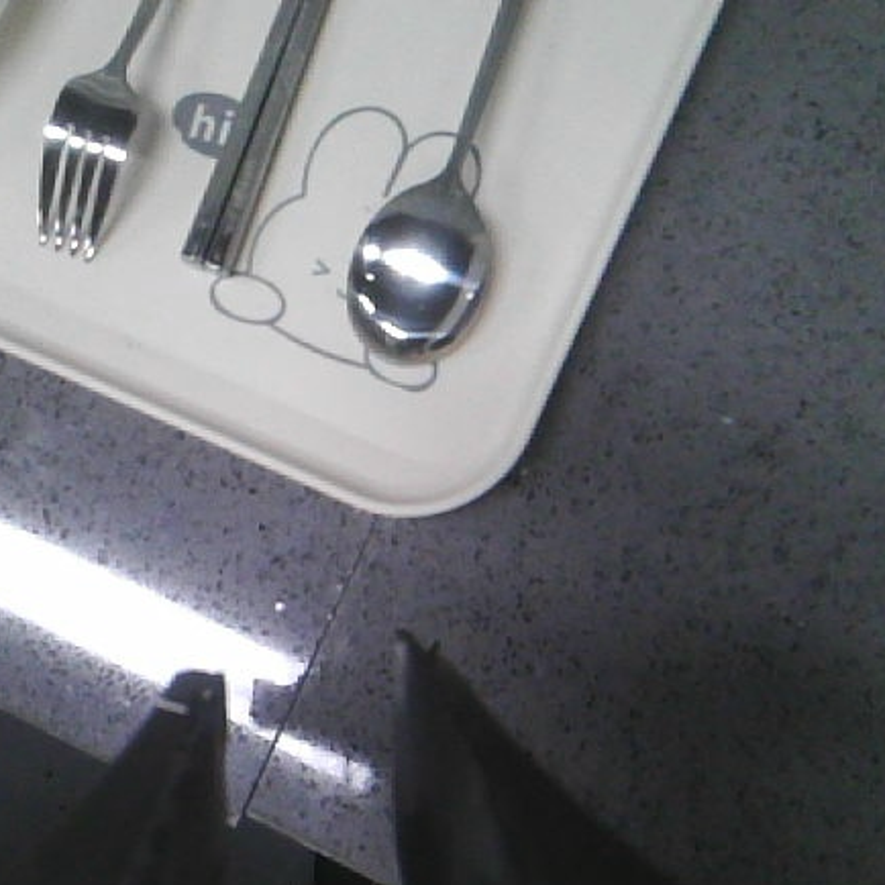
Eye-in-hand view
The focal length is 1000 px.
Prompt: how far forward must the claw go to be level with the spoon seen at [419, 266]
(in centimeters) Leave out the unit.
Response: 16.7

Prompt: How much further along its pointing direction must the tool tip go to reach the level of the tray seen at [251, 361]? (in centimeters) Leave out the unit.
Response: 17.3

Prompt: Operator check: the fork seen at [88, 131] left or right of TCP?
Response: left

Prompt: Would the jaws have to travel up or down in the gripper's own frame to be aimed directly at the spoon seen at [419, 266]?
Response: up

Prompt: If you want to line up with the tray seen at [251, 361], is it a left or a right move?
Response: left

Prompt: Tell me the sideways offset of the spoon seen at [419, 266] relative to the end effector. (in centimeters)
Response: right 2.7

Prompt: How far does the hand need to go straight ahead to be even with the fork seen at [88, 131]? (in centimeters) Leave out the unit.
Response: 19.2

